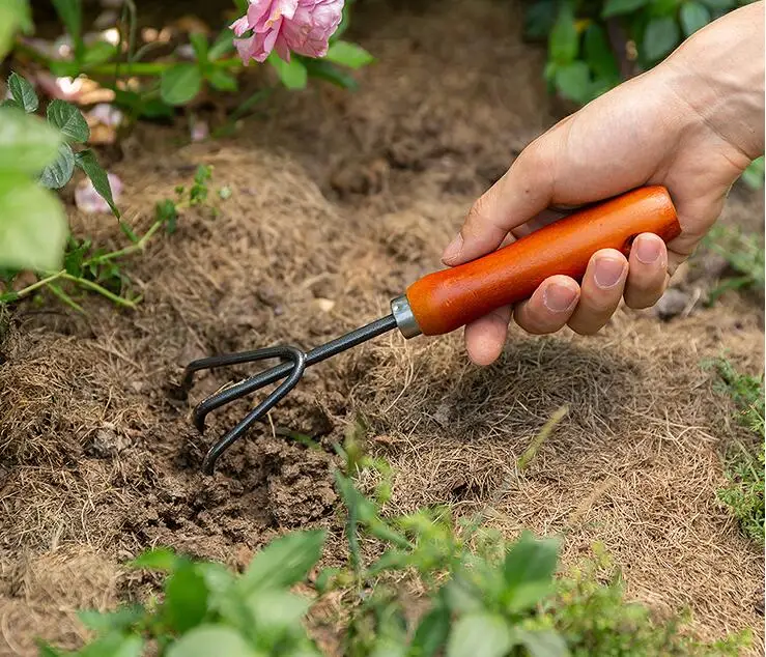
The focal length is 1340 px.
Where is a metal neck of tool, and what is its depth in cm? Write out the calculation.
Pixel: (284, 371)
Endpoints: (195, 419), (410, 309)
Apparent size = √((410 - 195)² + (419 - 309)²) = 242 px
Actual size ≈ 9.7 cm
Depth = focal length × actual size / apparent size = 1340 × 9.7 / 242 = 53.7 cm
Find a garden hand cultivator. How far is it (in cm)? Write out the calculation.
Pixel: (455, 298)
Endpoints: (194, 415), (671, 203)
Apparent size = √((671 - 194)² + (415 - 203)²) = 522 px
Actual size ≈ 20.5 cm
Depth = focal length × actual size / apparent size = 1340 × 20.5 / 522 = 52.6 cm
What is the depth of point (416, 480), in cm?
52.6
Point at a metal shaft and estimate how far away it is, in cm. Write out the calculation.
Pixel: (287, 366)
Endpoints: (194, 411), (395, 320)
Apparent size = √((395 - 194)² + (411 - 320)²) = 221 px
Actual size ≈ 8.8 cm
Depth = focal length × actual size / apparent size = 1340 × 8.8 / 221 = 53.4 cm
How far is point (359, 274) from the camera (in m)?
0.630
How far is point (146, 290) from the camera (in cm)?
59.4
